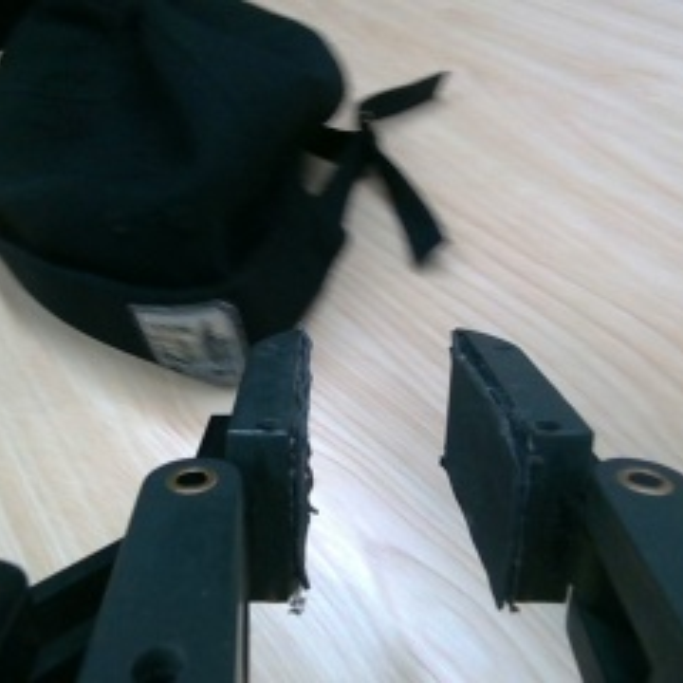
How wide is the pale label at (189, 340), so I know how far to open the claw?
[a] 0.03 m
[b] 0.05 m
a
Estimate how far from the lens the pale label at (189, 340) is.
[a] 0.29 m
[b] 0.20 m
b
What distance is there between the pale label at (189, 340) and the cap at (152, 140)?
[a] 0.07 m
[b] 0.03 m
[c] 0.28 m
[d] 0.13 m
a
